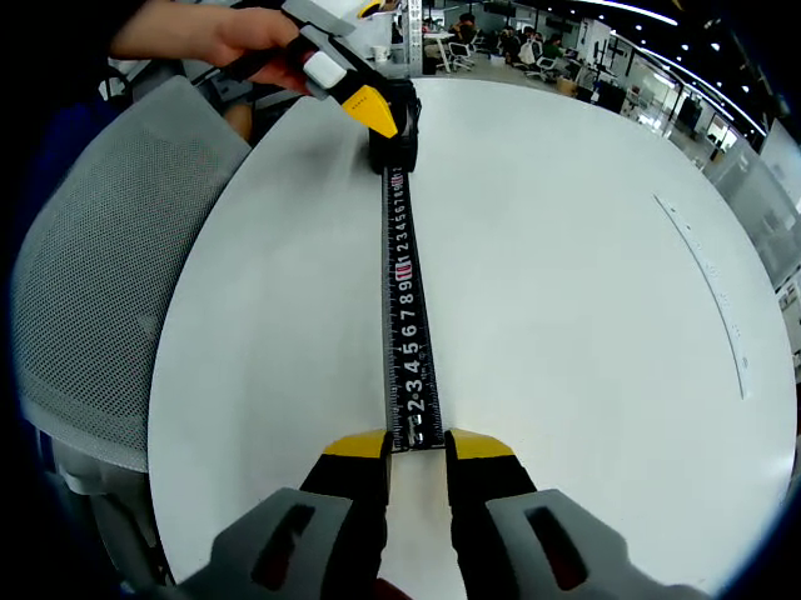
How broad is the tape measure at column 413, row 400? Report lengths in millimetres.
24 mm
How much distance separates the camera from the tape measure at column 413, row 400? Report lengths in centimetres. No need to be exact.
12 cm
